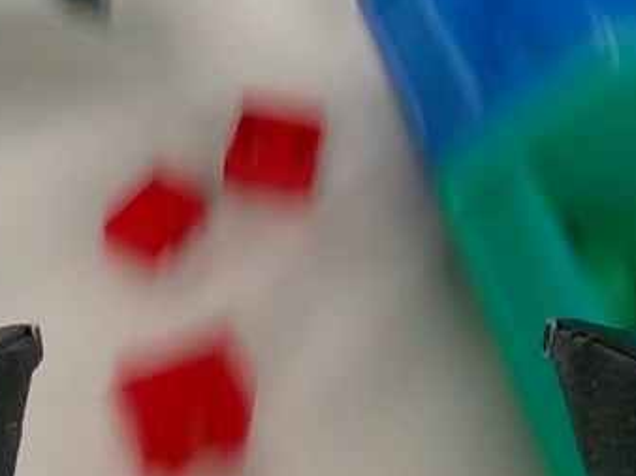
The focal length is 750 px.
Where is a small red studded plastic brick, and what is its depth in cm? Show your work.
Pixel: (153, 221)
Endpoints: (130, 192), (183, 245)
Span in pixels = √((183 - 130)² + (245 - 192)²) = 75 px
Physical span ≈ 2.6 cm
Depth = focal length × physical span / span in pixels = 750 × 2.6 / 75 = 26.0 cm
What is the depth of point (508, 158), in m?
0.214
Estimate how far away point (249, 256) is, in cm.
26.6
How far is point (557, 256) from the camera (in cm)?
19.2
